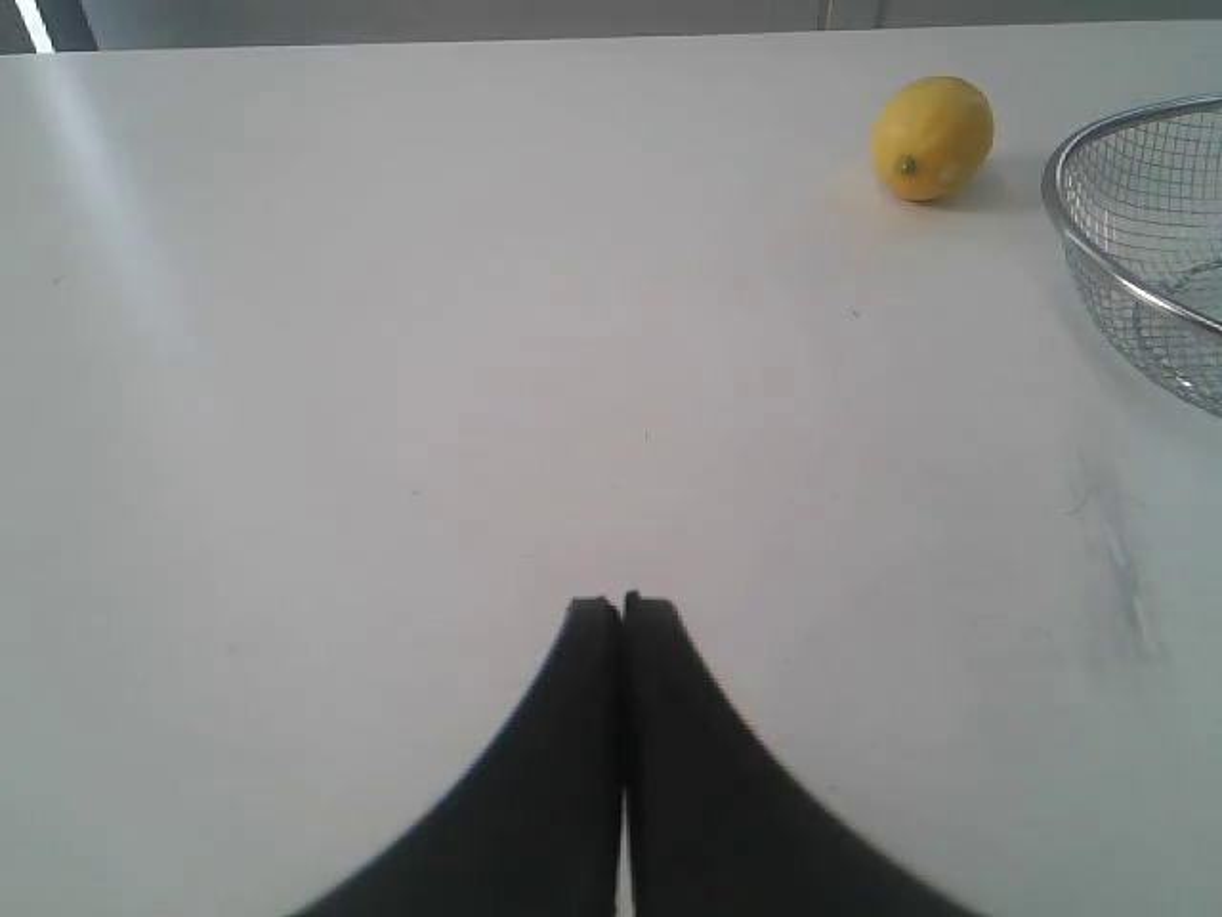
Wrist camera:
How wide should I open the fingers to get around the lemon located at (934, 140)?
6 cm
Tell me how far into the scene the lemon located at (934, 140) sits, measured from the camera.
46 cm
